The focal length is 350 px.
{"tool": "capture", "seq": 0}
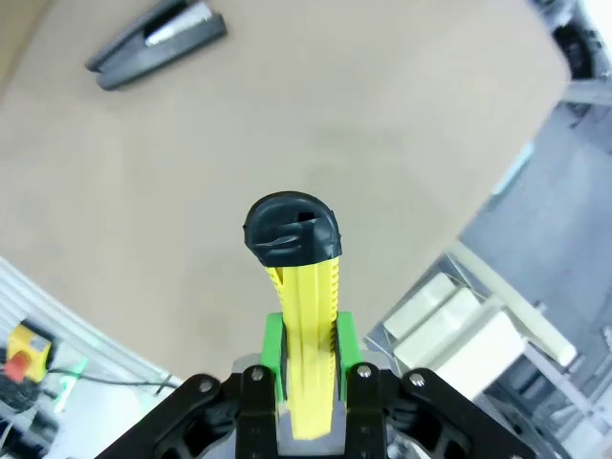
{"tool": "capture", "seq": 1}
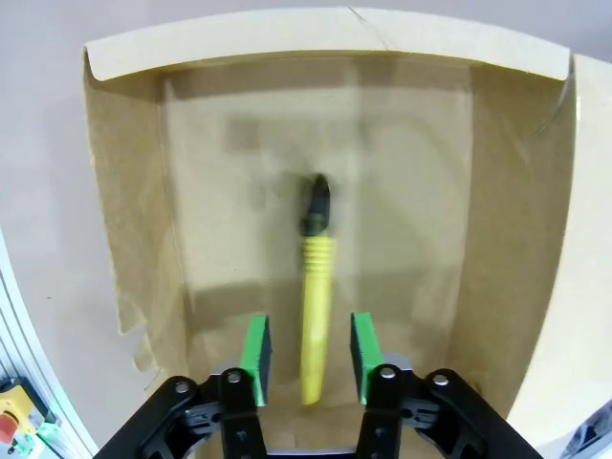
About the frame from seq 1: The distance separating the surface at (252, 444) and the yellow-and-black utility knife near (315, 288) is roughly 11.2 cm.
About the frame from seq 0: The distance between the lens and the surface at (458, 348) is 73.2 cm.
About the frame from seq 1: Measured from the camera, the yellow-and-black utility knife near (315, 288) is 18.5 cm away.
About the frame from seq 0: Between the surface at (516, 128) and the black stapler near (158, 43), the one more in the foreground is the black stapler near (158, 43).
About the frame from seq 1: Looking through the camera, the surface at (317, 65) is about 17.0 cm away.
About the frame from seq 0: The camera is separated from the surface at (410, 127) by 31.3 cm.
